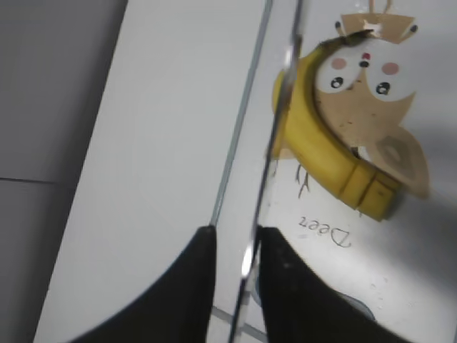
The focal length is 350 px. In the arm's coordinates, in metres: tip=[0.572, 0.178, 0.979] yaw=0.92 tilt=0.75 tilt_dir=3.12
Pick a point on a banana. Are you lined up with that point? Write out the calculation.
Banana: pixel (365, 189)
Going straight down, the gripper lands at: (350, 246)
Offset right in the picture ≈ 0.020 m
Offset up in the picture ≈ 0.043 m
Picture right, in the arm's axes = (cos(yaw), sin(yaw)) = (cos(0.92), sin(0.92)) = (0.606, 0.796)
Picture up, in the arm's axes = (-sin(yaw), cos(yaw)) = (-0.796, 0.606)
Move = offset right × picture right + offset up × picture up = 0.020 × (0.606, 0.796) + 0.043 × (-0.796, 0.606) = (-0.022, 0.042) m
New position = tip + move = (0.572, 0.178) + (-0.022, 0.042) = (0.550, 0.220) m
Distance to move = √((-0.022)² + 0.042²) = 0.047 m
Lined up (within 0.02 m)? 0.047 ≥ 0.02, so no
